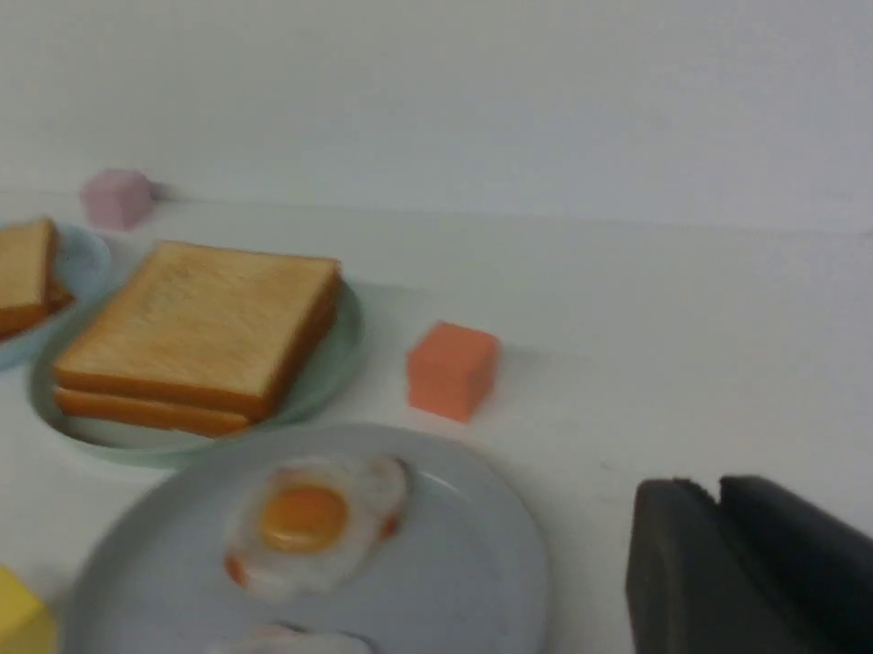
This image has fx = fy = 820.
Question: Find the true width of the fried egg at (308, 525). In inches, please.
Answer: 3.4 inches

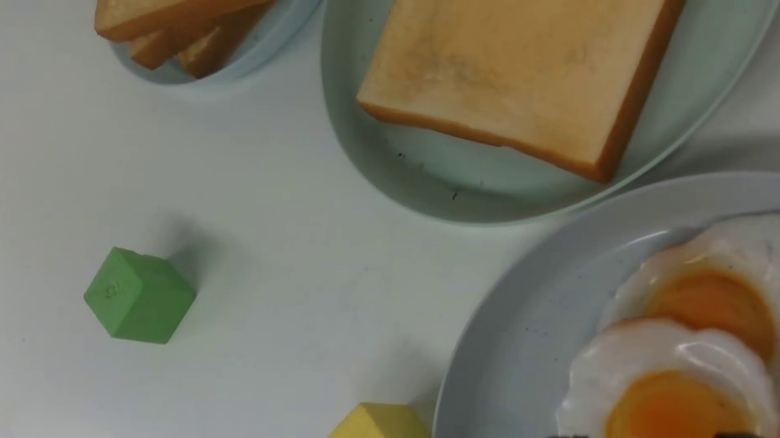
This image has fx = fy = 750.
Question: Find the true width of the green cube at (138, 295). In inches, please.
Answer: 1.9 inches

